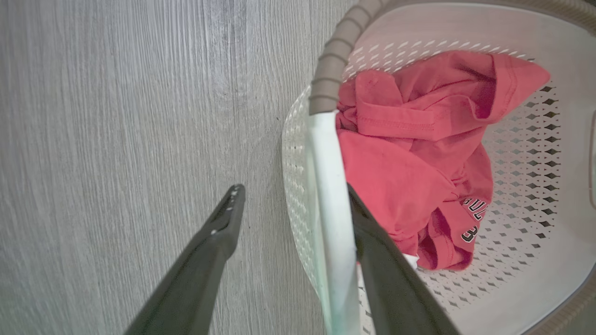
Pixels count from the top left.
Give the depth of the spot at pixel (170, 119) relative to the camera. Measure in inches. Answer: 8.1
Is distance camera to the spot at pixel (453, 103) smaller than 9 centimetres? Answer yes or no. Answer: No
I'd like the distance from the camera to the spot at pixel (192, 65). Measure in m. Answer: 0.209
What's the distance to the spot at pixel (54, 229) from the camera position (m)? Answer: 0.184
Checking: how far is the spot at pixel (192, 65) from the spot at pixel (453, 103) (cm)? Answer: 23.3
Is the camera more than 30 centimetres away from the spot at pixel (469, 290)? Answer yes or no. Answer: No
